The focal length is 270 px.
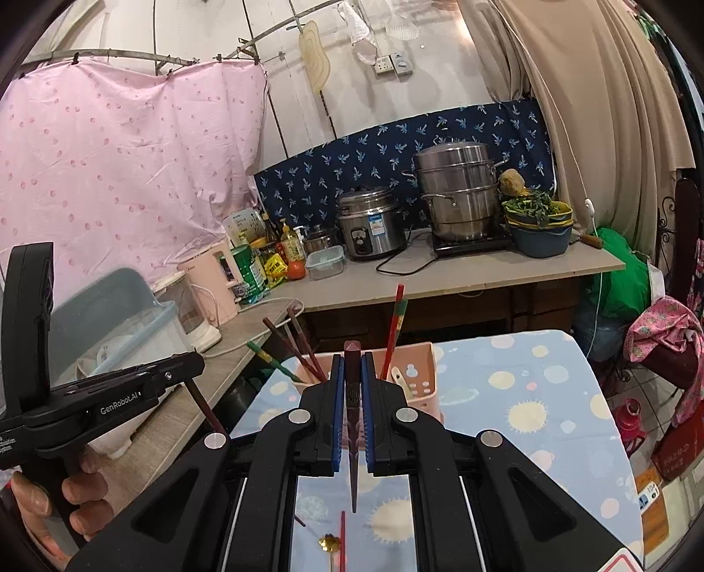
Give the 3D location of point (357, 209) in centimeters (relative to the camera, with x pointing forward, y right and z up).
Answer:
(98.2, 1.4, 32.0)

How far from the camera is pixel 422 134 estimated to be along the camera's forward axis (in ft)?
3.322

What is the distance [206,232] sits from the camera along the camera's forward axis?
999 mm

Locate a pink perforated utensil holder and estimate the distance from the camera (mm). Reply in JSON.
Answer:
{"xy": [420, 374], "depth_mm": 363}

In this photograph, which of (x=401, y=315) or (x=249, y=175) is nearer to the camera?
(x=401, y=315)

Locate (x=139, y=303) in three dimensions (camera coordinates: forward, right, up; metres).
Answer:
(0.583, -0.592, -0.021)

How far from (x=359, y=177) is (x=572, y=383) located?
1151 mm

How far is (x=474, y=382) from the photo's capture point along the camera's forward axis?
427 millimetres

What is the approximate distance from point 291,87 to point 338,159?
0.535 m

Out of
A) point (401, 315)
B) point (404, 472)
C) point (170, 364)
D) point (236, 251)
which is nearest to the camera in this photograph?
point (404, 472)

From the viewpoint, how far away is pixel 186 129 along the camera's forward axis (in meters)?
0.853

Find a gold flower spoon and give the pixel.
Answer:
(330, 542)

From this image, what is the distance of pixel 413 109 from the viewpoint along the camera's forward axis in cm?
106.0

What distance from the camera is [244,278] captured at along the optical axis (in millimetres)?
951

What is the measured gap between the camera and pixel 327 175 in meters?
1.213

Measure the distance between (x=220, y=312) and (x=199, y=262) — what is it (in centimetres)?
17.8

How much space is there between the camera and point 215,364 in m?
0.604

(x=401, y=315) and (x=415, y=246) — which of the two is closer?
(x=401, y=315)

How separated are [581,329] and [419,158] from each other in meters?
0.903
